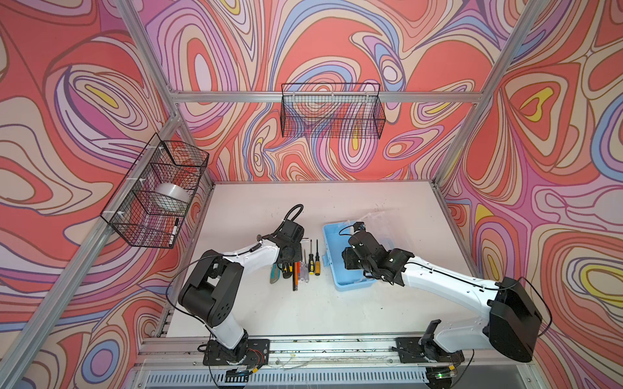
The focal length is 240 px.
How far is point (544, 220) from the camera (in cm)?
68.7
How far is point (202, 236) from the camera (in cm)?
104.1
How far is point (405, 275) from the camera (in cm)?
55.2
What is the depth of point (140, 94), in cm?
78.2
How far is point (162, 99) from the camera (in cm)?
89.5
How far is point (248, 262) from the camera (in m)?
0.541
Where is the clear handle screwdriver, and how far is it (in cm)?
(304, 268), 92.5 cm
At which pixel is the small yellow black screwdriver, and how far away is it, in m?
(311, 256), 0.957 m
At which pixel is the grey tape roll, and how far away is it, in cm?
(168, 197), 70.7 cm
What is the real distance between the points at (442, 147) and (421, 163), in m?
0.112
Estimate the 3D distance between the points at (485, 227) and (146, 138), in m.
1.262
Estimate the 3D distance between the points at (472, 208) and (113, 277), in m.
1.297
